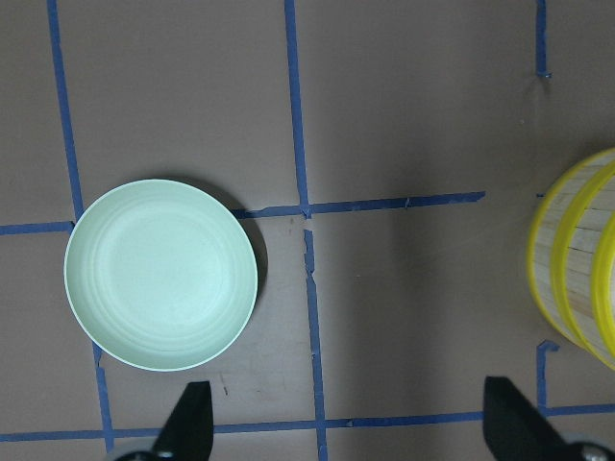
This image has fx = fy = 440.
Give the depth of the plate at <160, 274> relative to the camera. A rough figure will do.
0.48 meters.
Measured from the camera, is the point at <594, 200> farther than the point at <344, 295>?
No.
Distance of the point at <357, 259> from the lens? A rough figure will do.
0.47 meters.
